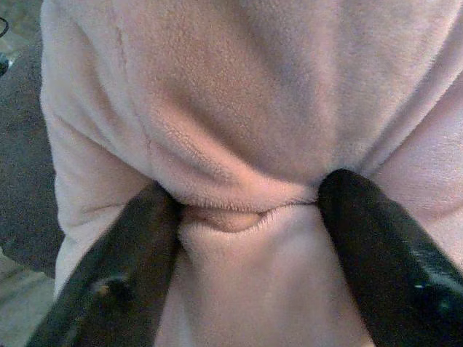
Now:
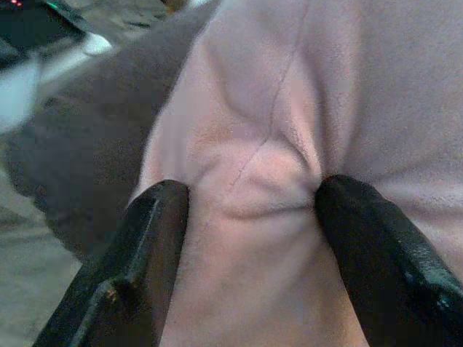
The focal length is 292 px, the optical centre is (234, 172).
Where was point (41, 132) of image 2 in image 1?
out of view
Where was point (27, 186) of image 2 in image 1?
out of view
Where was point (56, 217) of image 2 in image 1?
[9, 248]
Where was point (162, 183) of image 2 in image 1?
on the gripper
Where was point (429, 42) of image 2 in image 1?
out of view
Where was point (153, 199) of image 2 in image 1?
on the gripper
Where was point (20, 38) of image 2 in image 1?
out of view
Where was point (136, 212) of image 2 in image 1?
on the gripper
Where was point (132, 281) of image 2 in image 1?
on the gripper
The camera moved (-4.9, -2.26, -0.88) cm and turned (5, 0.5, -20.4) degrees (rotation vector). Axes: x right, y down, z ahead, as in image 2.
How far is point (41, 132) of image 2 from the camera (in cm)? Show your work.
Match in image 1: out of view, so can't triangulate
Depth: about 22.9 cm
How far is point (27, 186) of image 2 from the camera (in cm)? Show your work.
Match in image 1: out of view, so can't triangulate
Depth: about 22.1 cm
